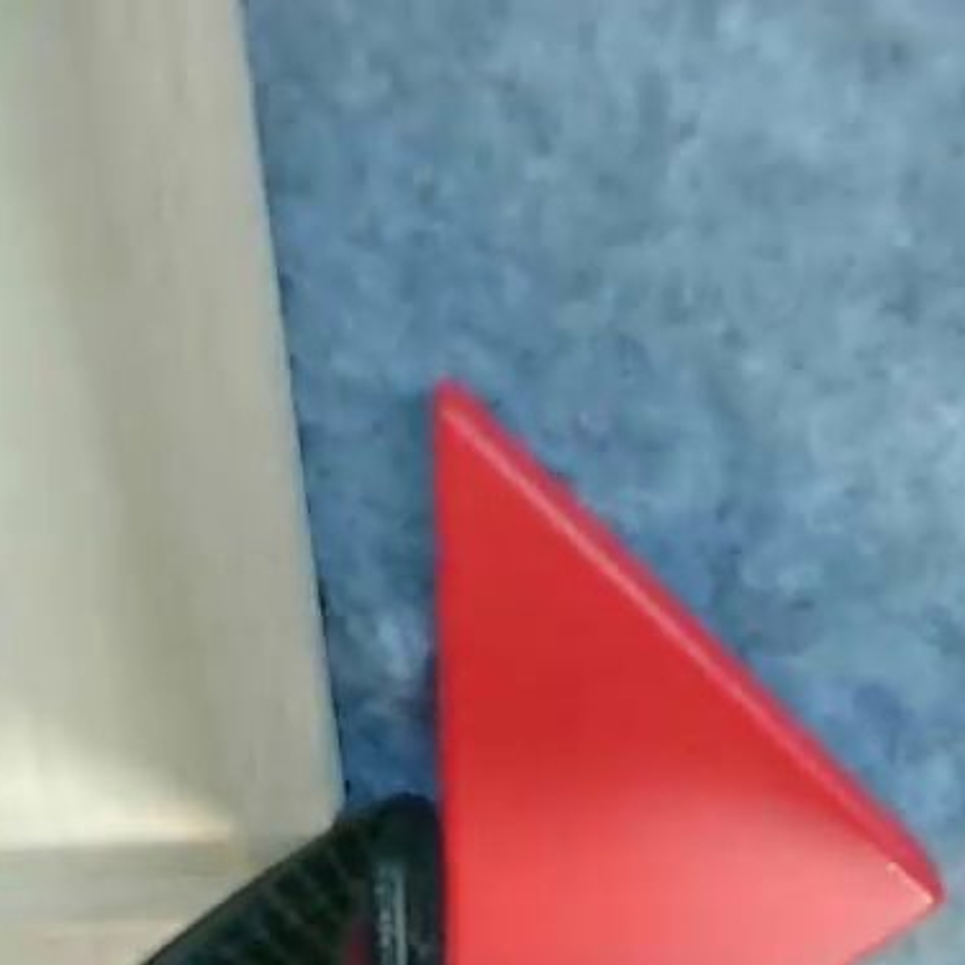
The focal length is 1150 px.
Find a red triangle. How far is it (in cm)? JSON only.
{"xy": [666, 866], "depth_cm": 11.0}
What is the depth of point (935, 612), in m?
0.110
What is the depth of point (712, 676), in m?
0.104
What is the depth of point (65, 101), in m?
0.094
